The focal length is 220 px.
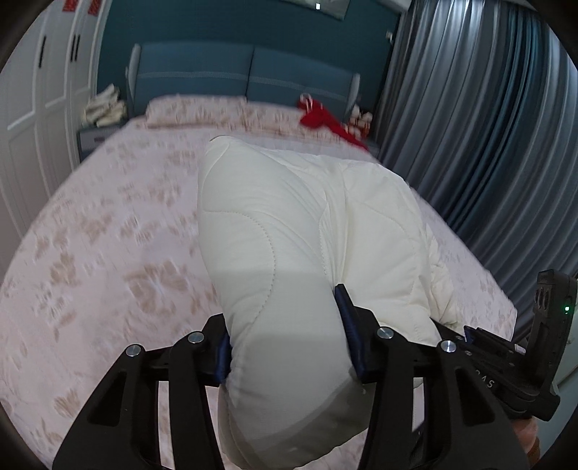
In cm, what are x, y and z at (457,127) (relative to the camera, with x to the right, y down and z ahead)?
(124.9, -79.6, 114.9)

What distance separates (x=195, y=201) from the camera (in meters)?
0.60

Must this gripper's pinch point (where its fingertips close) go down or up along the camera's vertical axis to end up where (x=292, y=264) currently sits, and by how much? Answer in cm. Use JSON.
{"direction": "up", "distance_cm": 2.1}

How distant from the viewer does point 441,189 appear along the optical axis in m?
1.37

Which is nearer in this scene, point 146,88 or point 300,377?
point 300,377

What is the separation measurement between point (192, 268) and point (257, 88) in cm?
156.9

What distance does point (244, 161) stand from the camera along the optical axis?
0.16 m

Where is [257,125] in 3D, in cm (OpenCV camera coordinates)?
(-19.6, -68.9, 127.4)

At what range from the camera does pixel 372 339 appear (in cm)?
7.8

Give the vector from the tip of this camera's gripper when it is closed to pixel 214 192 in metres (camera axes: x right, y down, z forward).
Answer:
(-0.050, -0.063, 0.012)

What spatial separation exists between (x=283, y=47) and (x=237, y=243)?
194.4cm

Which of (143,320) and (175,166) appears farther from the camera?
(175,166)

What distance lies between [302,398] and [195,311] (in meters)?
0.35

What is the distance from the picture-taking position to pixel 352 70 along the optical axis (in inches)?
64.20

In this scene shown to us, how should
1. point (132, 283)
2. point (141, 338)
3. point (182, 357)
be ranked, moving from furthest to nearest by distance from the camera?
point (132, 283) > point (141, 338) > point (182, 357)

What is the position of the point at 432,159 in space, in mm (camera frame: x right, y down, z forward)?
(1140, -600, 1426)

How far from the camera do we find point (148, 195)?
0.57m

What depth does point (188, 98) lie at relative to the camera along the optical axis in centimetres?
113.7

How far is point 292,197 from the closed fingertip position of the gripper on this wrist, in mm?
58

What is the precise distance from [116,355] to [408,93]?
2.38m

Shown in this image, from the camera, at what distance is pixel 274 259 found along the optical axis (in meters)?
0.10

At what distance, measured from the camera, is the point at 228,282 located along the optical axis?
100 millimetres

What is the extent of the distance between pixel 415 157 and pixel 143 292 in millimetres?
1984

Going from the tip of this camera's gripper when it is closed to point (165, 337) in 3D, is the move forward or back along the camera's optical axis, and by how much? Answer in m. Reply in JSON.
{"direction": "forward", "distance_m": 0.172}

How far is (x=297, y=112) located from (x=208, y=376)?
1657mm

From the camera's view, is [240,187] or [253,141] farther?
[253,141]

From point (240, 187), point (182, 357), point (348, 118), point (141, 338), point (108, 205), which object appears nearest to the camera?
point (182, 357)
